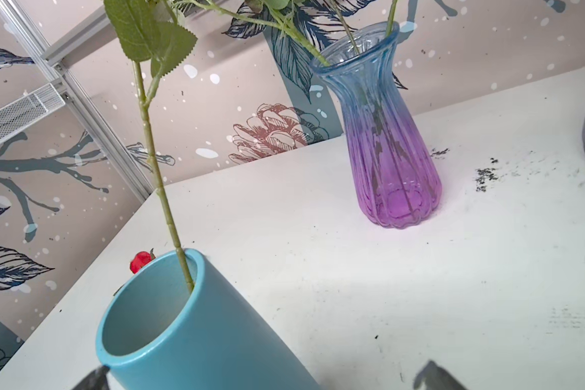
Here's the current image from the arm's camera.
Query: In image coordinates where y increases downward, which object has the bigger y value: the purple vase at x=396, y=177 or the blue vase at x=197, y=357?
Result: the blue vase
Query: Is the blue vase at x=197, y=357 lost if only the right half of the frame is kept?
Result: yes
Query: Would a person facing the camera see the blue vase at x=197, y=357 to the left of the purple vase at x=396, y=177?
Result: no
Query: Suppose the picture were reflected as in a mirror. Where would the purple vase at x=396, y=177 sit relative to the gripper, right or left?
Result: left
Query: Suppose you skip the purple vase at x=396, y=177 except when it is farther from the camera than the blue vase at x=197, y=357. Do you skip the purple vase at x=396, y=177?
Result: no
